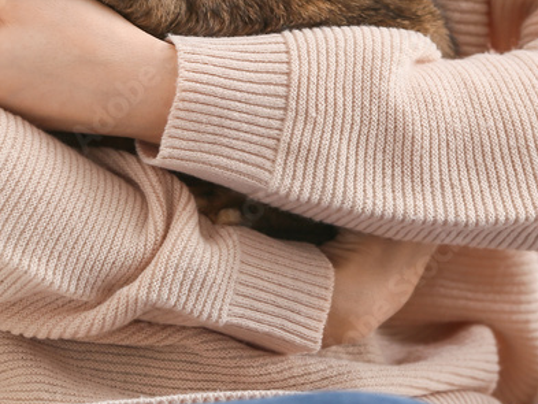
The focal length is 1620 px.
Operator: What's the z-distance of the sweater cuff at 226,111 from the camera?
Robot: 30.1 in.
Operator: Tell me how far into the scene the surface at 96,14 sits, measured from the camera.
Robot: 31.2 in.
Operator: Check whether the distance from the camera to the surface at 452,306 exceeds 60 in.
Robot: Nope.
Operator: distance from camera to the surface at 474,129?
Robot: 31.0 in.
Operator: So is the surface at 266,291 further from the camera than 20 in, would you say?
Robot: Yep.
